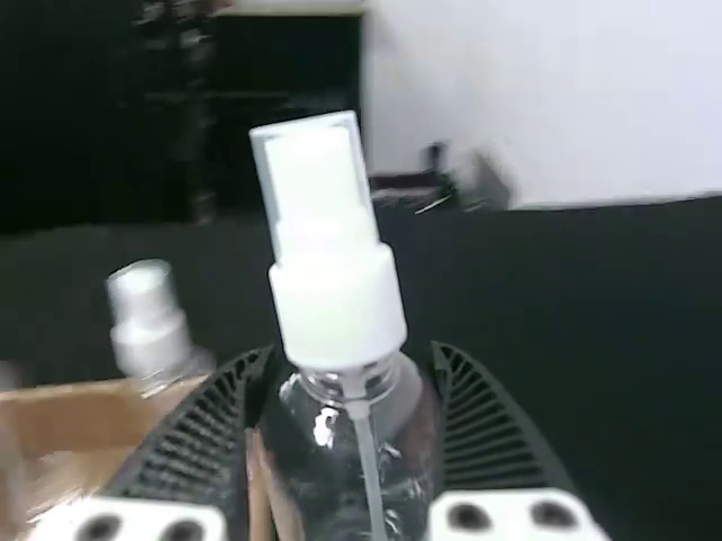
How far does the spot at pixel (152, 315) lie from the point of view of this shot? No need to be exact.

21 centimeters

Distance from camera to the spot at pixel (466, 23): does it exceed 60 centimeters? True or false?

True

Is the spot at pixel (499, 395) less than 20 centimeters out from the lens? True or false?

True

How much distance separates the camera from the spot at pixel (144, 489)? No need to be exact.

8 centimeters

